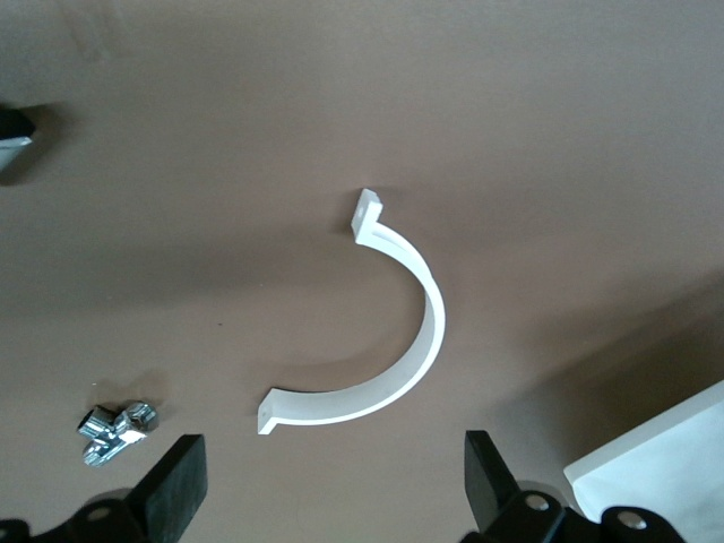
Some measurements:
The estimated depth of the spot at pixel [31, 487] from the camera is 34.1 centimeters.
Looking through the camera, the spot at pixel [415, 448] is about 38.9 centimeters away.
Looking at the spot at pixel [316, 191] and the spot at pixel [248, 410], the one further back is the spot at pixel [248, 410].
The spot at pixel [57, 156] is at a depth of 22.1 centimeters.
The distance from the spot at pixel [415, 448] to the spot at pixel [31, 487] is 31.1 centimeters.
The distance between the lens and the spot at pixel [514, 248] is 29.2 centimeters.
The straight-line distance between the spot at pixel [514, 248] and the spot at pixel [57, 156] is 26.9 centimeters.
